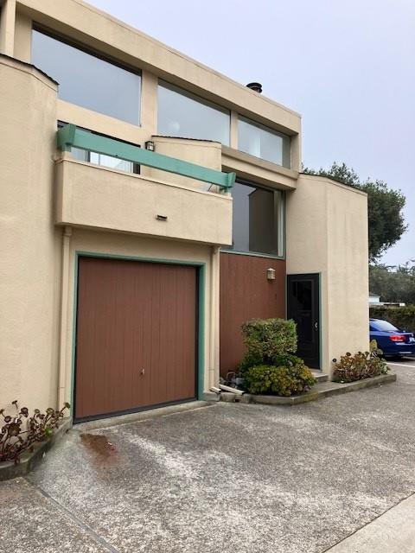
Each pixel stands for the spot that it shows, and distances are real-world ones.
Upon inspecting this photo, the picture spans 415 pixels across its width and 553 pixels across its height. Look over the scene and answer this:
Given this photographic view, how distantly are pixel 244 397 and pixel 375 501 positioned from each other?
11.7 feet

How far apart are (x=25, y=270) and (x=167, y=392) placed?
3153 millimetres

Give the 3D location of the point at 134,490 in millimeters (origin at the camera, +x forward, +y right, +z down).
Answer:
(3793, -675, 1977)

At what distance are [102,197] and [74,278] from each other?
119cm

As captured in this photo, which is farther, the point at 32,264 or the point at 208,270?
the point at 208,270

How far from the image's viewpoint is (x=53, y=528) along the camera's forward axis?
3143mm

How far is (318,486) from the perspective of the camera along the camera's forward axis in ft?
13.2

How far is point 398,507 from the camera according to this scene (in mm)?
3648

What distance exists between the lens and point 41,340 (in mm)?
5000

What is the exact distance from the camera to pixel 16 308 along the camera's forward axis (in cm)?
453

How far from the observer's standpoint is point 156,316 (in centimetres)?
661

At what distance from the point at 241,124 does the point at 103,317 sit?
611cm

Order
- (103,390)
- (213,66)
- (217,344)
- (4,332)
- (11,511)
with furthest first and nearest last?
(213,66)
(217,344)
(103,390)
(4,332)
(11,511)

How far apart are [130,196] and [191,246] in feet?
5.11

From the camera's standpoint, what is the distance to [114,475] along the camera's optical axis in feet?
13.4

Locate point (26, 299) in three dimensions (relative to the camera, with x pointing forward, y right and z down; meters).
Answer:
(4.63, -2.04, 0.26)

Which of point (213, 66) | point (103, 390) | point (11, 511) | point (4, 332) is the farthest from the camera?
point (213, 66)

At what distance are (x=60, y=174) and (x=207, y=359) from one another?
3.84 metres

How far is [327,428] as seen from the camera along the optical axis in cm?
594

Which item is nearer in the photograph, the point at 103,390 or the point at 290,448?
the point at 290,448

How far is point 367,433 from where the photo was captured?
577 cm

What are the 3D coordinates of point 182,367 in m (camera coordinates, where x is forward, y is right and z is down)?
(6.94, -0.42, 1.54)

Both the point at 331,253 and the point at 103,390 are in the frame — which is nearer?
the point at 103,390
